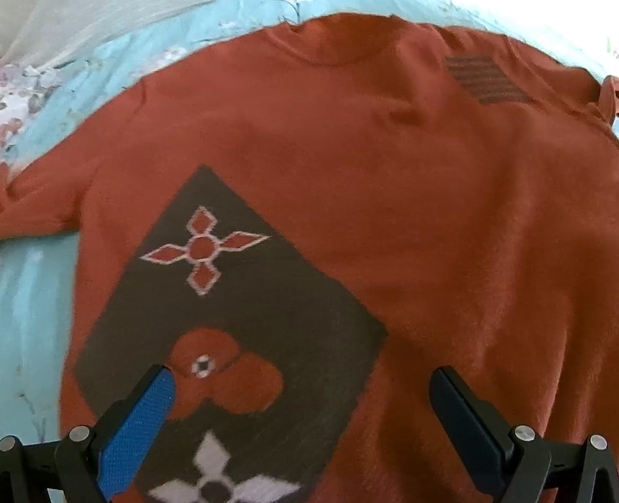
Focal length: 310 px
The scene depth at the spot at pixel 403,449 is 10.9 centimetres.
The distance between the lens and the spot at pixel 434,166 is 19.7 centimetres.
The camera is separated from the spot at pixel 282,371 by 13.2 centimetres.
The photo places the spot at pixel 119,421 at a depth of 6.6 centimetres.
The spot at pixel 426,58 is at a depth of 24.7 centimetres.
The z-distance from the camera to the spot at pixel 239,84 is 25.1 centimetres.
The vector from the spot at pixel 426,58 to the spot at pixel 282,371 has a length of 30.2 centimetres.
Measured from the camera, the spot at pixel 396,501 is 9.6 centimetres away.
